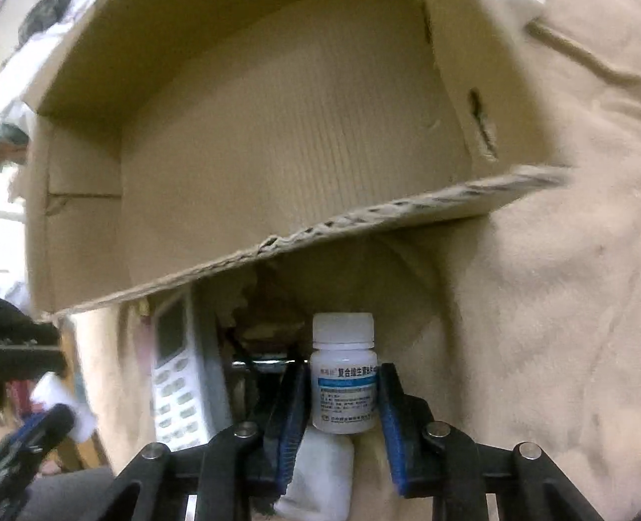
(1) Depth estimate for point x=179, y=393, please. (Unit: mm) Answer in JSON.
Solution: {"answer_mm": 135}
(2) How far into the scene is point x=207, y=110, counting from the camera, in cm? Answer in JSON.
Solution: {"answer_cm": 19.7}
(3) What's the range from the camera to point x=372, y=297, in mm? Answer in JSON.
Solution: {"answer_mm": 136}
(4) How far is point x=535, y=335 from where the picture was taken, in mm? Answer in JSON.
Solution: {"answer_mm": 100}
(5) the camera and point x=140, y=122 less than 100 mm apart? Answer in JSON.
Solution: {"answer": false}
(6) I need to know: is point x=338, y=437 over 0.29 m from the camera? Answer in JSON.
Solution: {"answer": false}
